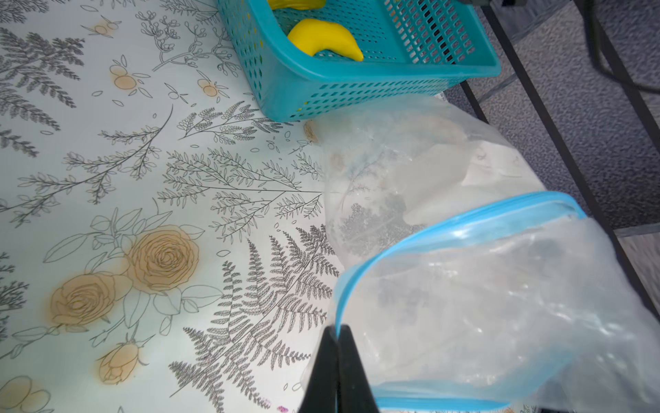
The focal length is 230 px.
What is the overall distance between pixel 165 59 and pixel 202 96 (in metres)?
0.039

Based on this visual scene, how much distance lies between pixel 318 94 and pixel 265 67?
0.043m

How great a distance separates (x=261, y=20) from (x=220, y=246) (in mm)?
142

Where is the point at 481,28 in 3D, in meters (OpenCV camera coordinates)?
(0.207, -0.231, 0.325)

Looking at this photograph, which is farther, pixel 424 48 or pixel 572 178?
pixel 572 178

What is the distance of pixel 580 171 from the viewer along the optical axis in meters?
0.402

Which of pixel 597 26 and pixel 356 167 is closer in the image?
pixel 356 167

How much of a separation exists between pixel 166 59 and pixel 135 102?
0.048 meters

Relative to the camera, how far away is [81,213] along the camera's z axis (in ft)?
0.471

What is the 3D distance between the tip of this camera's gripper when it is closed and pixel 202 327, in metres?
0.113

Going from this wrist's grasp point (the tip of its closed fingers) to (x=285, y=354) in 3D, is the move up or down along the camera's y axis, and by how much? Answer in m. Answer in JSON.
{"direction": "down", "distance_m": 0.058}

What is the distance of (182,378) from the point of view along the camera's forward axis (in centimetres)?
14.6

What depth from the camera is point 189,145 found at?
18.7 cm

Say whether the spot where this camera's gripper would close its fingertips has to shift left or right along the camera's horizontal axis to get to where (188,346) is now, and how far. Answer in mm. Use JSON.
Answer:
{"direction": "left", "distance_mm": 95}

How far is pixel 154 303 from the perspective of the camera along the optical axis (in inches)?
5.86

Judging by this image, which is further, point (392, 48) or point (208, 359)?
point (392, 48)

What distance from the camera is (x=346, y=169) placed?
26.3 cm

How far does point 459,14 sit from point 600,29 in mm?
210

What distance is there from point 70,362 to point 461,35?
0.497 metres

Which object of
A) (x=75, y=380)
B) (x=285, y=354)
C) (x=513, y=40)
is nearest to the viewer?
(x=75, y=380)

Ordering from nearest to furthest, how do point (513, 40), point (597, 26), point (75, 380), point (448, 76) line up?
point (75, 380) → point (448, 76) → point (597, 26) → point (513, 40)

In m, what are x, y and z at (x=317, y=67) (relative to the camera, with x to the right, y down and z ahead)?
(-0.009, -0.075, 0.135)

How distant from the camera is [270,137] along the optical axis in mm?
226

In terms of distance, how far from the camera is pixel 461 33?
1.098 ft

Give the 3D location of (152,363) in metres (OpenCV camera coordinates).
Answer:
(-0.110, 0.090, 0.141)

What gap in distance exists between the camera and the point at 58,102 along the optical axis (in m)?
0.153

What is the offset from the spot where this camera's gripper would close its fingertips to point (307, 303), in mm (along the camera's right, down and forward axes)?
(-22, 29, 104)
